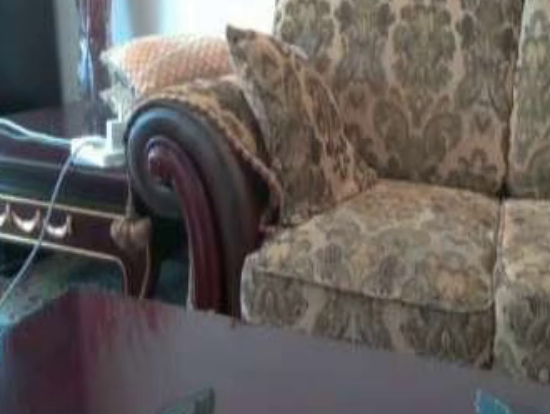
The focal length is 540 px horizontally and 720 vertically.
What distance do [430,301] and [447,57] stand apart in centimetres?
68.9

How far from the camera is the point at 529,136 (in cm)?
137.3

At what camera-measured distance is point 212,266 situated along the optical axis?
1178 millimetres

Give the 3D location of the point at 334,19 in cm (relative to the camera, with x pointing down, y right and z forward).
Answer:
(-40.4, 17.2, 156.0)

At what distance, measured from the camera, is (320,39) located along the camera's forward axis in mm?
1568

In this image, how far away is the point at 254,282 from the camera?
1096mm

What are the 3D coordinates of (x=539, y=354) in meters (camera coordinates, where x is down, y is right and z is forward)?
(0.184, 0.441, 0.871)

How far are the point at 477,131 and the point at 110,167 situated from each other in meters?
0.947

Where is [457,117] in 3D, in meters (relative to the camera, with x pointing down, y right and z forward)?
(-0.182, 0.495, 1.443)

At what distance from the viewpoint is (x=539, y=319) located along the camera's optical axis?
0.870 meters

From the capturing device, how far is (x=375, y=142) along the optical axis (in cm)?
150.3

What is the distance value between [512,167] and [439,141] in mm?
197

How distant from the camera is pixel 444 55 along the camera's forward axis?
145.8 cm

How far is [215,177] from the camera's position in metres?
1.147

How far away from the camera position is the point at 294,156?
1212mm

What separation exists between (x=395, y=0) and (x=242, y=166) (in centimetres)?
64.8

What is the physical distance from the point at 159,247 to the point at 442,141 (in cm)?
77.1
